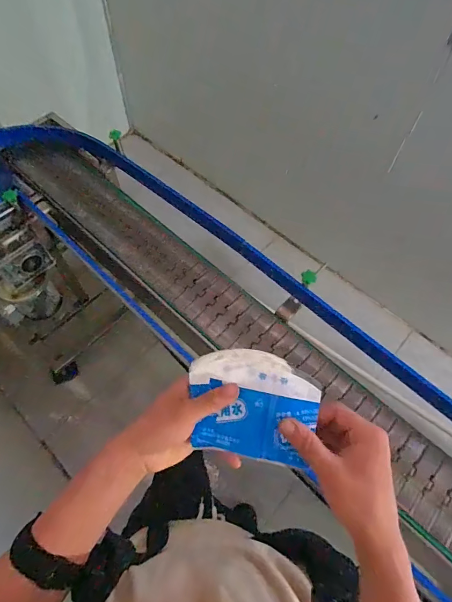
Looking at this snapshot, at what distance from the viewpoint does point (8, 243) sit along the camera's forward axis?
1.09 metres

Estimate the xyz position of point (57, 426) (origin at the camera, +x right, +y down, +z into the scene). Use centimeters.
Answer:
(-73.9, 55.1, 159.0)

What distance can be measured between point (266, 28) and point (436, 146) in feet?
4.00

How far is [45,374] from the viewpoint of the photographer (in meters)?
1.59

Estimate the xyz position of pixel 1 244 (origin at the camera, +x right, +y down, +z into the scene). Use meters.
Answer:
(-0.664, -0.167, 1.073)

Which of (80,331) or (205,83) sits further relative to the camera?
(205,83)

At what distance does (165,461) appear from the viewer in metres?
0.37

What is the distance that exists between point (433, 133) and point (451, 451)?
4.075 ft

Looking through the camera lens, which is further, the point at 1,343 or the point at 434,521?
the point at 1,343

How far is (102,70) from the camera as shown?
6.867 ft

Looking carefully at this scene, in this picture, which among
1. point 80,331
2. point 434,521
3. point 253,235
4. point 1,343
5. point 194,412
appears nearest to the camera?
point 194,412

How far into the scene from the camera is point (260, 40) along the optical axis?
206.7 centimetres

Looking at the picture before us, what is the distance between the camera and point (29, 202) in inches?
42.50

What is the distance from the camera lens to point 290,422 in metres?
0.34

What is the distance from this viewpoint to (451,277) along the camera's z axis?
1650mm

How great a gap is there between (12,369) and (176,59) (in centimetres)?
201.1

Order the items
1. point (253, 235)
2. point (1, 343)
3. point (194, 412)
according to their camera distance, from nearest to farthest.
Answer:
point (194, 412) → point (1, 343) → point (253, 235)

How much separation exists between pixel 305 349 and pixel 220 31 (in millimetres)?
2110

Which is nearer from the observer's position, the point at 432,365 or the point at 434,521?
the point at 434,521

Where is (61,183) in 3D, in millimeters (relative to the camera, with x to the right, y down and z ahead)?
(-527, -376, 1163)

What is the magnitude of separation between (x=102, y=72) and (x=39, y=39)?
1.258ft

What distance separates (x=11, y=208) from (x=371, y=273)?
155.3 centimetres

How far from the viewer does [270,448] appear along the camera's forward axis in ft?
1.15
